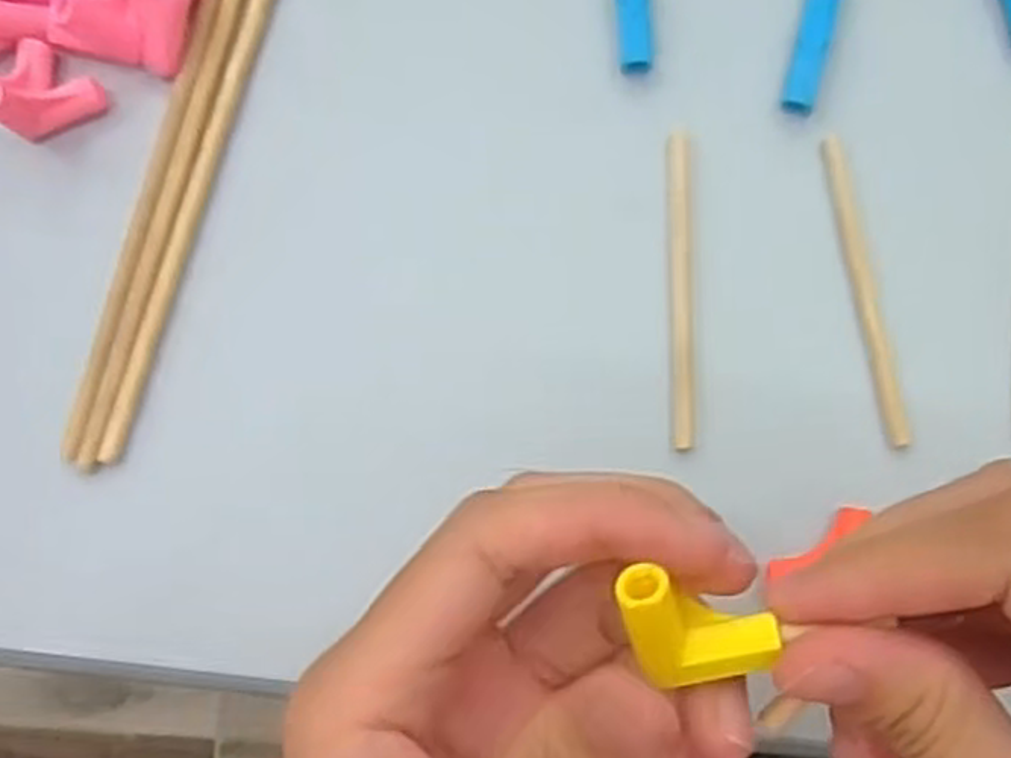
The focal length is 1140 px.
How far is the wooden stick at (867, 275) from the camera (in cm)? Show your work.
Edges: (828, 136), (902, 452)
Real span ≈ 8.9 cm
Apparent span = √((902 − 828)² + (452 − 136)²) = 325 px
Distance = focal length × real span / apparent span = 1140 × 8.9 / 325 = 31.2 cm
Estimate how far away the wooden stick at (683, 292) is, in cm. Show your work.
Edges: (679, 134), (685, 455)
Real span ≈ 8.8 cm
Apparent span = √((685 − 679)² + (455 − 134)²) = 321 px
Distance = focal length × real span / apparent span = 1140 × 8.8 / 321 = 31.3 cm
